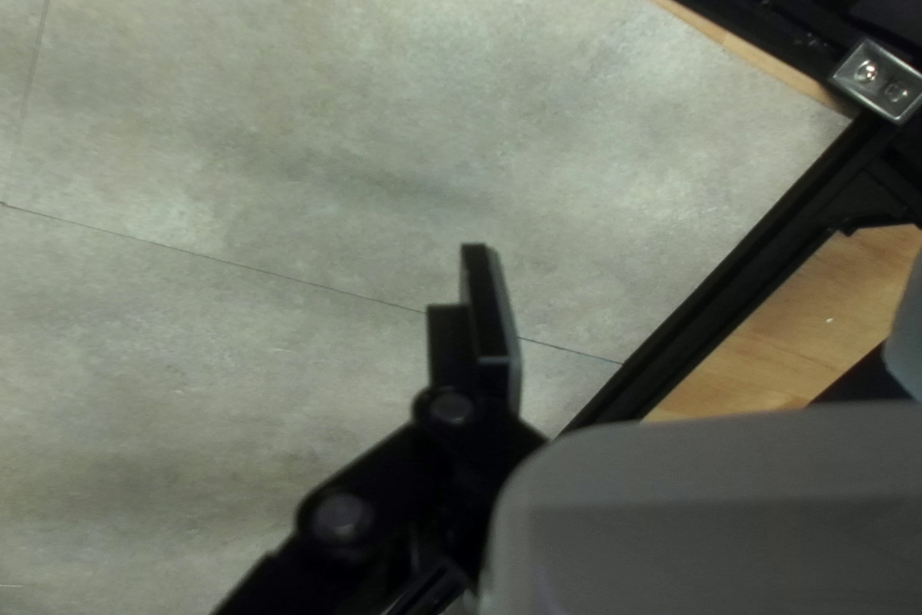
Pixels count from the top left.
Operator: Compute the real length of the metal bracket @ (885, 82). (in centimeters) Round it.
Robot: around 3cm
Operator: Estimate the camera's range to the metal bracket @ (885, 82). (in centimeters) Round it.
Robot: around 29cm
